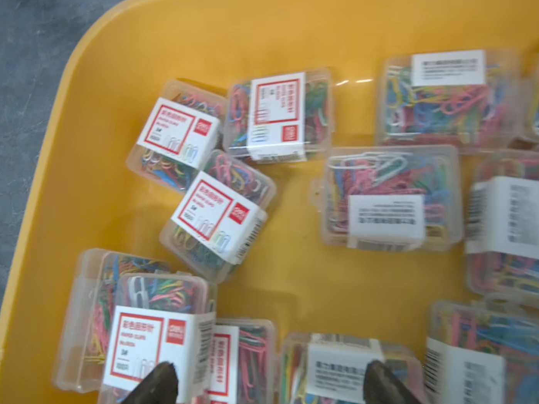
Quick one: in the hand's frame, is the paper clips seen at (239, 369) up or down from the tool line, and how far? Down: 37 mm
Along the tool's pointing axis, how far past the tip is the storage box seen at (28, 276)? 44 mm
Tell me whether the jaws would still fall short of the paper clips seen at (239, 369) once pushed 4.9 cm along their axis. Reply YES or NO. NO
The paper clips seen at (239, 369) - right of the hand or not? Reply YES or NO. NO
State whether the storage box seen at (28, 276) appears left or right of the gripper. Left
